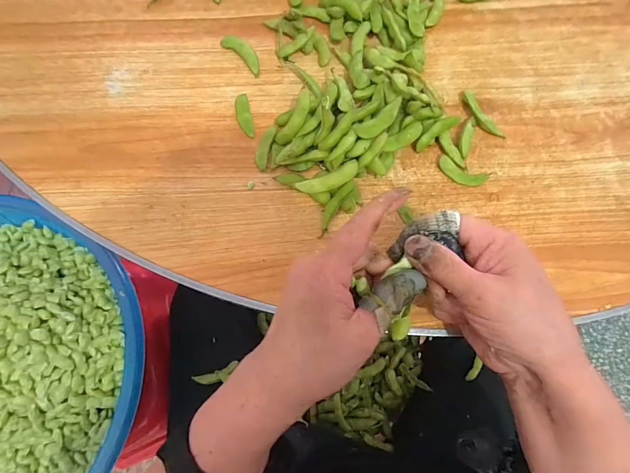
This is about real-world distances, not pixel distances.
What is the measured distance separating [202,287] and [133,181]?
0.374 feet

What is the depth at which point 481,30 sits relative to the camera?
0.36 metres

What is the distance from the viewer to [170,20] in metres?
0.35

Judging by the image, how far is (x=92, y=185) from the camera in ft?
0.98

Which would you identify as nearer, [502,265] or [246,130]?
[502,265]

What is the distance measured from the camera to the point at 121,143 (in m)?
0.31

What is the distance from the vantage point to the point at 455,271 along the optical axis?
0.21 metres

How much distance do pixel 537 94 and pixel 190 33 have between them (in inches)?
13.82

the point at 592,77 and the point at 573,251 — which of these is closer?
the point at 573,251

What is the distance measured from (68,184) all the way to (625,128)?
1.692ft

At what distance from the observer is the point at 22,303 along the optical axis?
0.36m

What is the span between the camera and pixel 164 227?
29.5 cm

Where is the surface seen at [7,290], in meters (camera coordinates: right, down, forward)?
(-0.323, 0.057, 0.366)

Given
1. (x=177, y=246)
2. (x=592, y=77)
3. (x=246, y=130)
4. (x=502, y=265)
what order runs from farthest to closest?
(x=592, y=77), (x=246, y=130), (x=177, y=246), (x=502, y=265)

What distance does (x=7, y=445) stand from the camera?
0.35m

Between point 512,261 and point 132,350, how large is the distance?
37.6 centimetres

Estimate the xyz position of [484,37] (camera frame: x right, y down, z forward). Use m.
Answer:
(0.176, -0.207, 0.363)

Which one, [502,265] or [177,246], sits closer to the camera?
[502,265]

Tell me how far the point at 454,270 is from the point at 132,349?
344 mm

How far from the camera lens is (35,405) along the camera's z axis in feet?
1.14

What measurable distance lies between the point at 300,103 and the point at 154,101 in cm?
14.0

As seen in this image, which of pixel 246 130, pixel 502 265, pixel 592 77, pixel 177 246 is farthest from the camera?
pixel 592 77

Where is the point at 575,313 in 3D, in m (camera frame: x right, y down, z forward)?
(0.213, 0.063, 0.285)
